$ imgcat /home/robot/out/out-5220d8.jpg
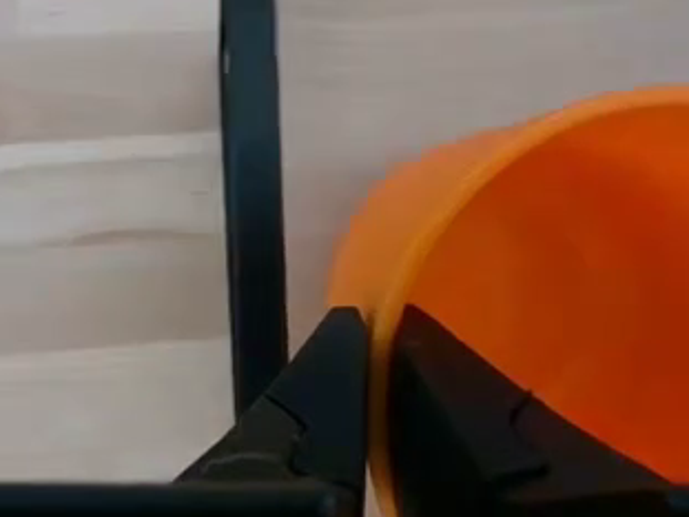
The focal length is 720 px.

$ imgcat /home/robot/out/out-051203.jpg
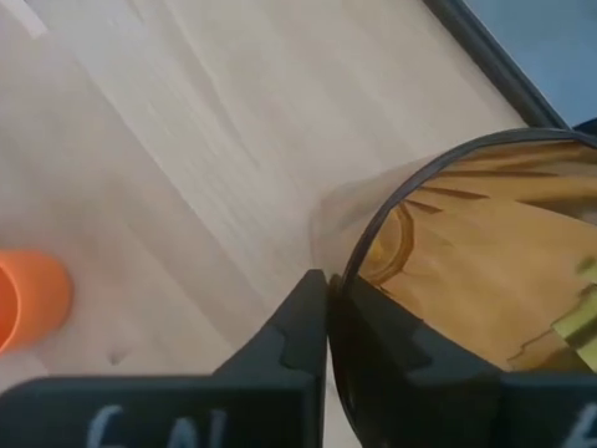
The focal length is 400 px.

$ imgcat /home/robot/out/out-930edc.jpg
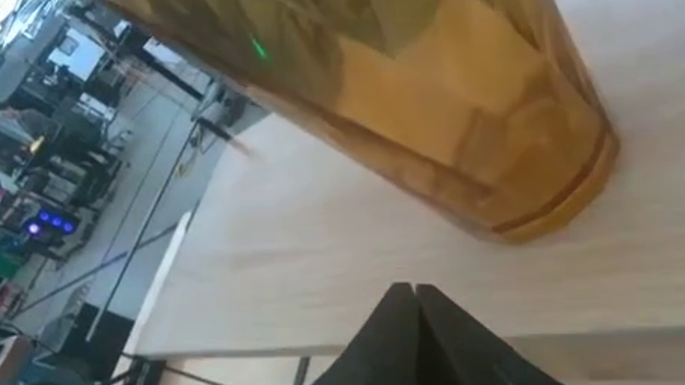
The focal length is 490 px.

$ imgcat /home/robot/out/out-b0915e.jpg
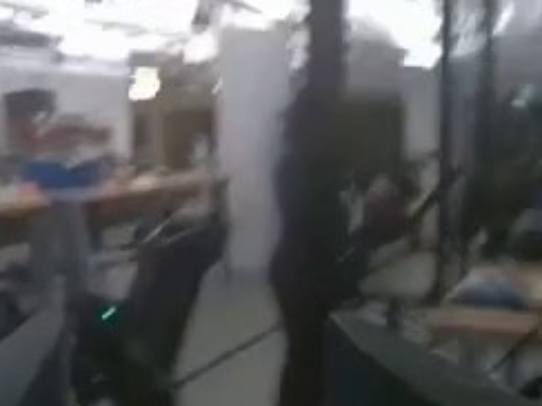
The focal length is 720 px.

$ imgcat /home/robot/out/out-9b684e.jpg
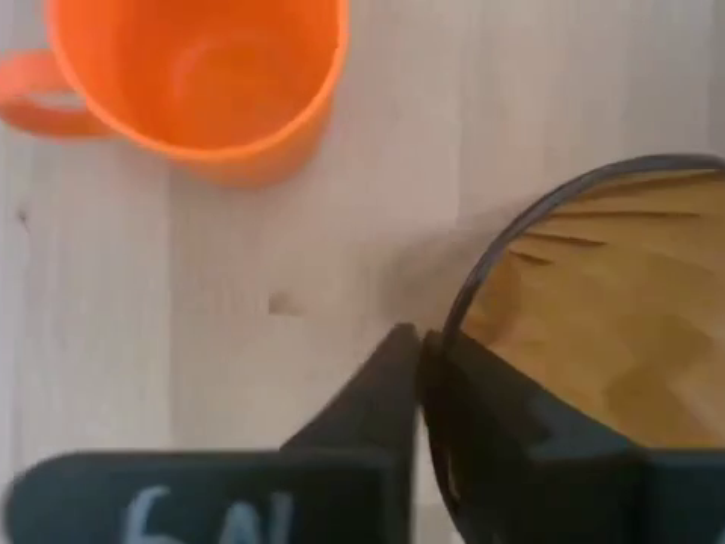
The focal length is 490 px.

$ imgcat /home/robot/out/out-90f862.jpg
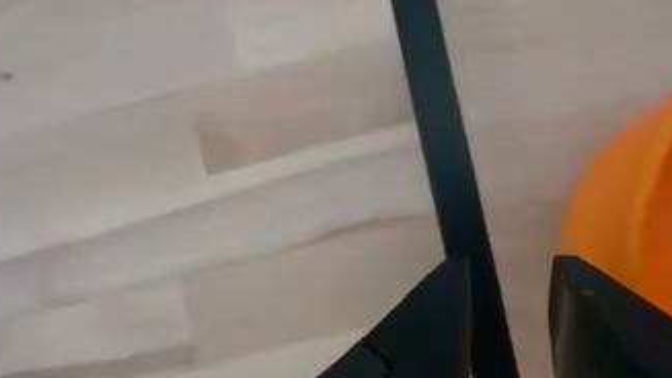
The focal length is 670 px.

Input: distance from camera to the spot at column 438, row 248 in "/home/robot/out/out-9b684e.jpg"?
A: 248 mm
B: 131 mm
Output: A
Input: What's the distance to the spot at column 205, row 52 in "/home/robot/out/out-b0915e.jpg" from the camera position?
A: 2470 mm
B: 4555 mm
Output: B
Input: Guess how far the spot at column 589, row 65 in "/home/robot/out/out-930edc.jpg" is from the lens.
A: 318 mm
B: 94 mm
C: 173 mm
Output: C
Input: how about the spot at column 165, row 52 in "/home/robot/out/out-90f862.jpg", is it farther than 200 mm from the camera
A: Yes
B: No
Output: A
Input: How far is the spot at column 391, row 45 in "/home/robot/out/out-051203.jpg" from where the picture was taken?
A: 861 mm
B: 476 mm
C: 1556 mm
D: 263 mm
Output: D
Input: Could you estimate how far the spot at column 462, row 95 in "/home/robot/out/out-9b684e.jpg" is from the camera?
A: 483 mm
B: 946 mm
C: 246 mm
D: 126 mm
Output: C
